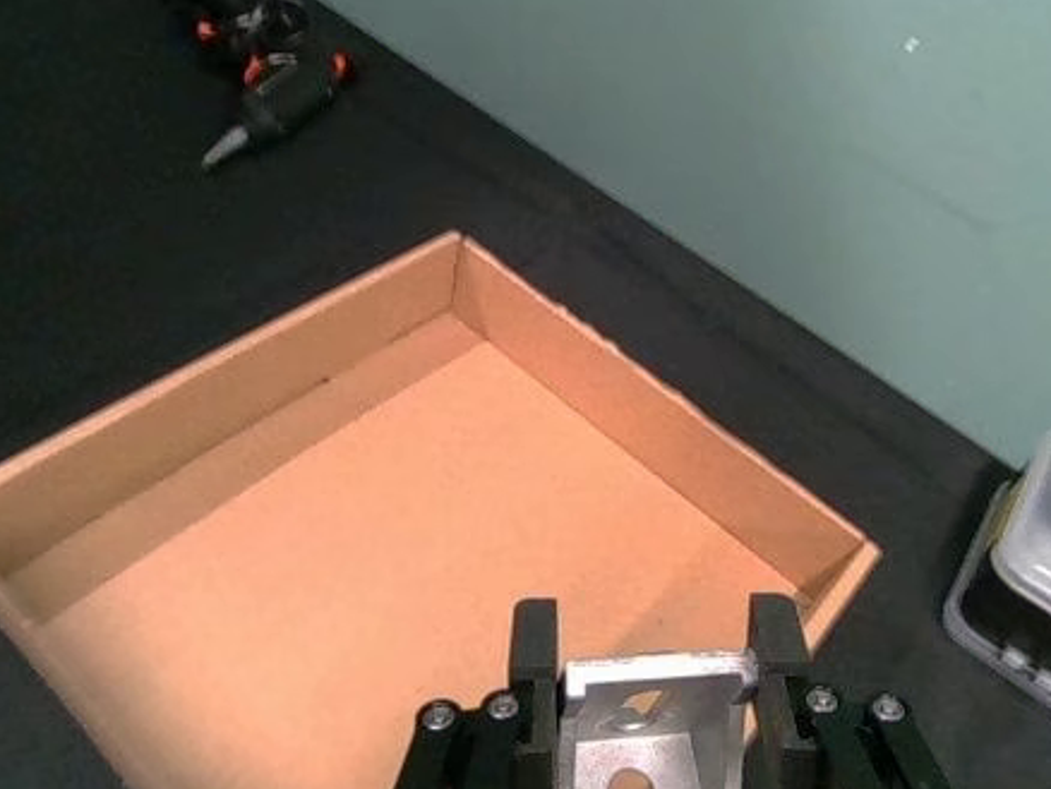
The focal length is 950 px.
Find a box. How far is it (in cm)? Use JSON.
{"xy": [274, 552], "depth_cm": 30.4}
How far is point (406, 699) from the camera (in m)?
0.280
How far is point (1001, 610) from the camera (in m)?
0.324
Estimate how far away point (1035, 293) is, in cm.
65.6
